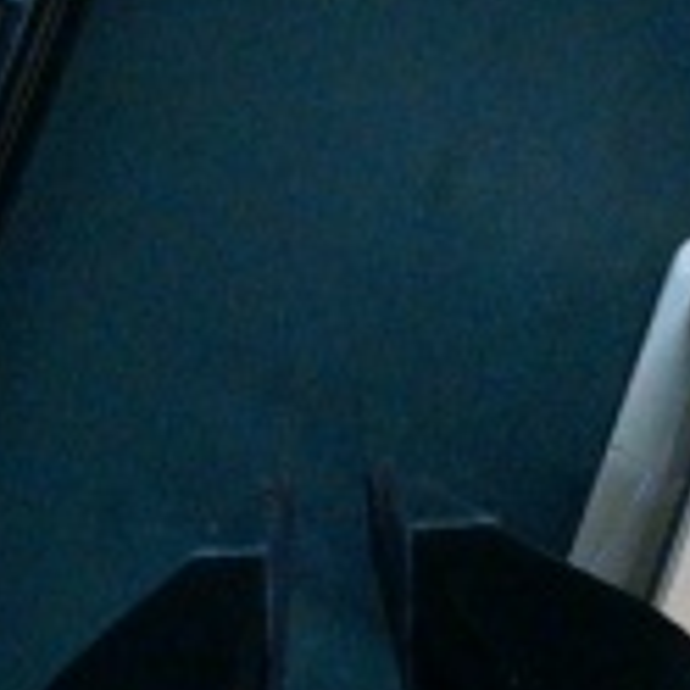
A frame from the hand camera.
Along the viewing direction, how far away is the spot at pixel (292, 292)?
26.2 centimeters.
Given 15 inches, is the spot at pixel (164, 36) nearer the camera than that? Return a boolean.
True
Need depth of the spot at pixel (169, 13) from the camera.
27.3 centimeters.
